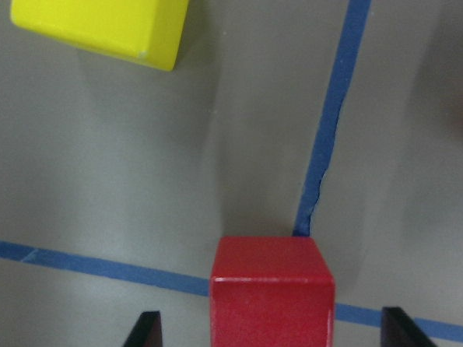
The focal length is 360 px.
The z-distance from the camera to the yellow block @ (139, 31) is 12.2 centimetres.
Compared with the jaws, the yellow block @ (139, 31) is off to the left.
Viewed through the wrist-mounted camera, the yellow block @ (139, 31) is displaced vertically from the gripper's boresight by 11.4 centimetres up.
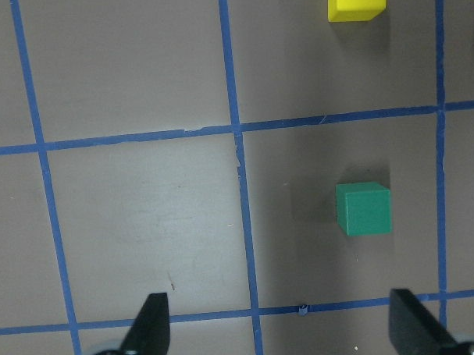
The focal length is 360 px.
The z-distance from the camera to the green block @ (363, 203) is 39.5 centimetres.
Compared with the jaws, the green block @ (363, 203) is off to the right.
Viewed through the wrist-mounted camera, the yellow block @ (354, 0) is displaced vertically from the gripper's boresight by 20.3 centimetres up.
